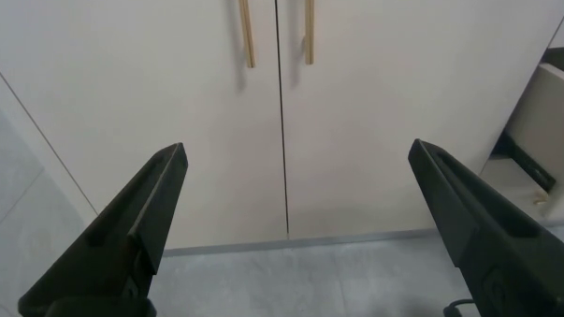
The picture puts the spot at (410, 74) at a depth of 0.46 m.
The vector from the spot at (282, 312) to the spot at (235, 242) has a length of 0.19 m.
The segment joining the spot at (180, 262) and the spot at (410, 74) has a length of 0.69 m.
